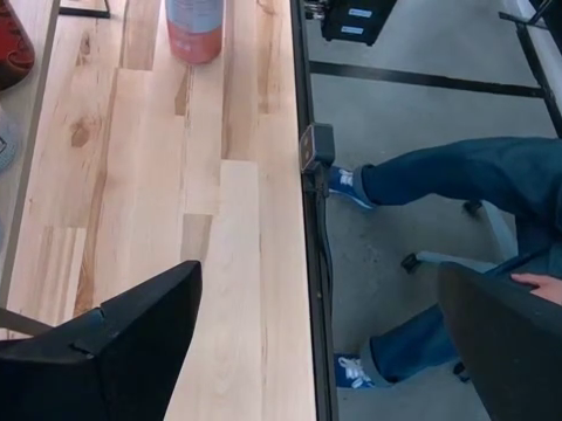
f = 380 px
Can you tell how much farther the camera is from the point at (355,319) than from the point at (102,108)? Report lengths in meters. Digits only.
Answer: 0.79
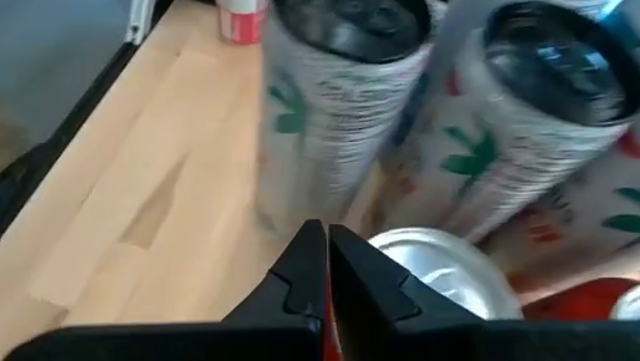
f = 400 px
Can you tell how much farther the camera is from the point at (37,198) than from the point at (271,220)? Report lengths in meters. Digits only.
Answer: 0.16
